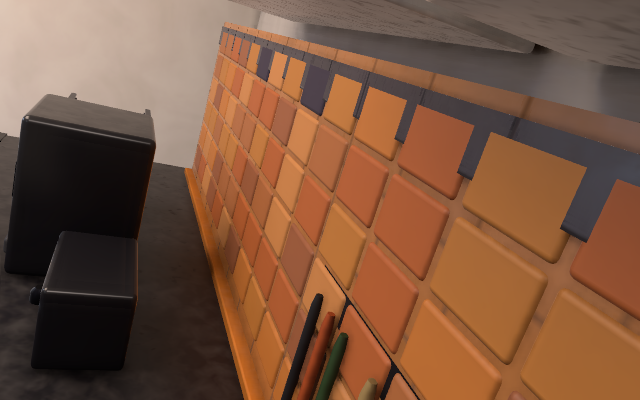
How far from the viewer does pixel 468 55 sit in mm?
1021

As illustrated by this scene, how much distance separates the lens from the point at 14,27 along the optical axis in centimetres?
244.5

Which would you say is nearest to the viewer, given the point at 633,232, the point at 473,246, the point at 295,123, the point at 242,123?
the point at 633,232

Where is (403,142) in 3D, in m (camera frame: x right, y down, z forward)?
(0.102, -0.070, 0.604)

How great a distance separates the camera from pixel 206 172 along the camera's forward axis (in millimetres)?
1790

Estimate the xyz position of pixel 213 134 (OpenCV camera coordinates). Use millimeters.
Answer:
(-386, -237, 1783)

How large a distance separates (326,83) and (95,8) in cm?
217.3

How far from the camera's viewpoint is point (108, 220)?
1.096 m

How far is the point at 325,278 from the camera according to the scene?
0.743 metres

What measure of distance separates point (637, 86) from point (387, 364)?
50.8 centimetres

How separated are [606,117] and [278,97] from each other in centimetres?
83.9

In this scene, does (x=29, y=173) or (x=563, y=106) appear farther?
(x=29, y=173)

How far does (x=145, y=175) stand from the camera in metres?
1.088

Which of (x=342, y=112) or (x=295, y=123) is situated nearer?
(x=342, y=112)

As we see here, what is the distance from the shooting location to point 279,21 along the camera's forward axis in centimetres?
240.2

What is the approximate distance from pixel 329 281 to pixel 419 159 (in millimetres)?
254

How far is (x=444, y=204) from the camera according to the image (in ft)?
1.705

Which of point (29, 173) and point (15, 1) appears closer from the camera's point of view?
point (29, 173)

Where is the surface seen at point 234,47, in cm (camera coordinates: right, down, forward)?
(-29.2, -52.1, 168.4)

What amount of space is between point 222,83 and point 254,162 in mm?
683

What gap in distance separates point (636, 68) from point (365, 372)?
0.520 meters

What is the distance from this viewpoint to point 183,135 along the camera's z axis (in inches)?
114.14

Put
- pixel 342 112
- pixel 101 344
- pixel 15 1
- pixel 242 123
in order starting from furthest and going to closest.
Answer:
pixel 15 1
pixel 242 123
pixel 101 344
pixel 342 112
